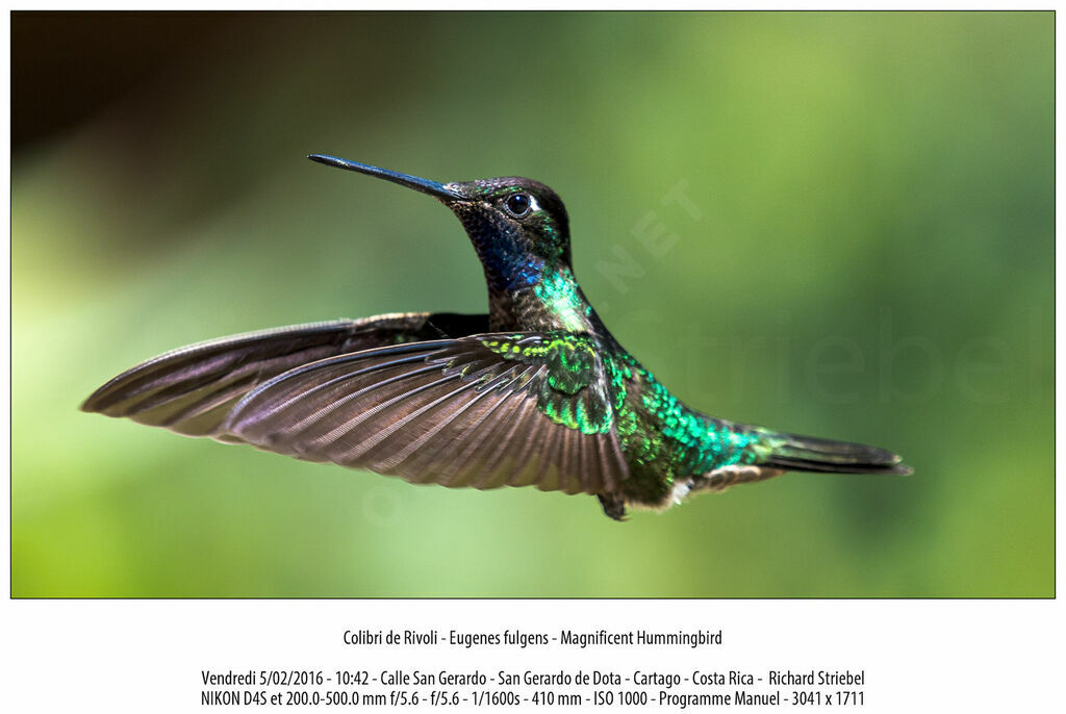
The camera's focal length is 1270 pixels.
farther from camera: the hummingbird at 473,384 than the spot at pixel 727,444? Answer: no
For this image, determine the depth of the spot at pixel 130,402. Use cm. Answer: 25.4
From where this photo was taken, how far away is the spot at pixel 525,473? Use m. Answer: 0.210
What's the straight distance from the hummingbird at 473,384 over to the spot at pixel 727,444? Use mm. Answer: 78
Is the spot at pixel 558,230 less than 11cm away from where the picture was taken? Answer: no
